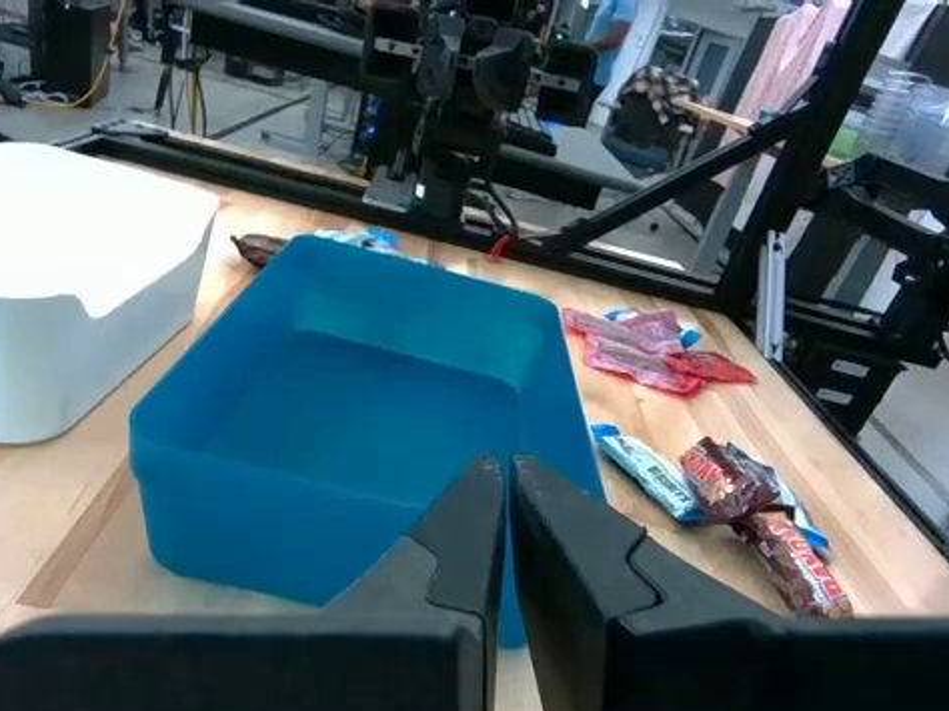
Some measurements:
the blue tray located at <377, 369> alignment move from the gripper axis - left by 5.9 centimetres, then down by 9.5 centimetres
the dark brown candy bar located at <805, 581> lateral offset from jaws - right by 16.8 centimetres
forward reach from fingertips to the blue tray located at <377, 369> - 31.3 centimetres
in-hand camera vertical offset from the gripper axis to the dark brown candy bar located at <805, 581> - down by 15.6 centimetres
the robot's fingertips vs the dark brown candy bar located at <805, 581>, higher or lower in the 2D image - higher
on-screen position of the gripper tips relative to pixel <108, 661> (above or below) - above
